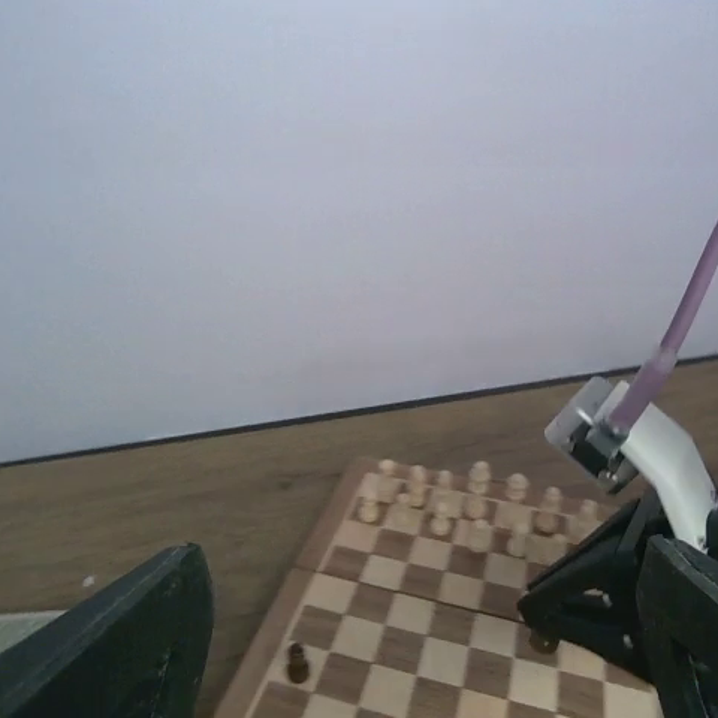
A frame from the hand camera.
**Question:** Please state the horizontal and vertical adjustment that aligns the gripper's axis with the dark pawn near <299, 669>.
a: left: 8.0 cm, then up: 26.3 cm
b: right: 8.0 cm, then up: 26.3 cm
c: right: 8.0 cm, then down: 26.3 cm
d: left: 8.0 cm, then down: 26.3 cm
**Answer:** d: left: 8.0 cm, then down: 26.3 cm

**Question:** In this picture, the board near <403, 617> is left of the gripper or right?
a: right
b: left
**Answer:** b: left

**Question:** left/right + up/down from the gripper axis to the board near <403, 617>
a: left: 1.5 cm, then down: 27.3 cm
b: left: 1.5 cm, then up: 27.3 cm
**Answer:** a: left: 1.5 cm, then down: 27.3 cm

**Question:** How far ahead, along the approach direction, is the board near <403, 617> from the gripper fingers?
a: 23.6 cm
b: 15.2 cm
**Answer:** a: 23.6 cm

